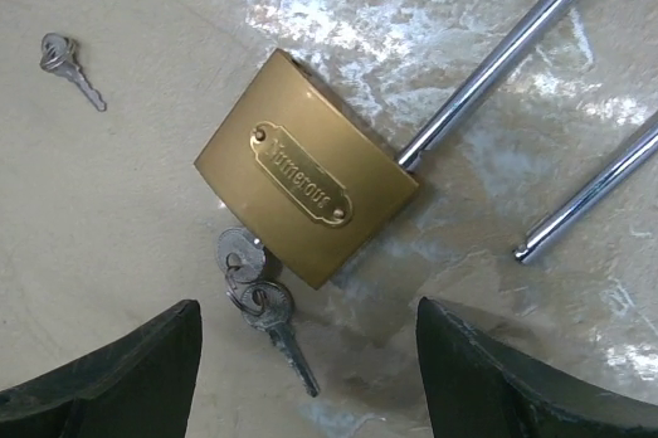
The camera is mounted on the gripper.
Which direction, left or right, would the small key @ [57, 61] travel in this view if relocated farther from the gripper on the same side?
Answer: left
Which side of the frame should the arm head for if it wants to touch the small key @ [57, 61]: left or right?
Answer: left
If a fog effect that thickens with distance were added to this image, which of the chromed steel shackle or the small key @ [57, 61] would stay more clearly visible?
Answer: the chromed steel shackle
If the chromed steel shackle were perfectly sharp in this shot, would any blur on the small key @ [57, 61] come from it being in front of the focus or behind the focus?
Answer: behind the focus
Turn this picture through a half turn: is the chromed steel shackle then on the left or right of it?
Answer: left
